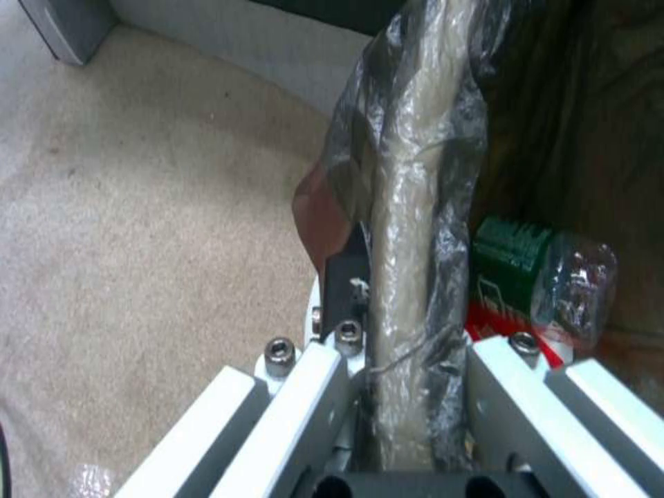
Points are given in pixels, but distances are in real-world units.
direct distance point [195, 118]–point [188, 153]:
5.8 centimetres
point [195, 118] depth estimate:
57.4 centimetres
point [124, 452] range from camera:
39.6 centimetres
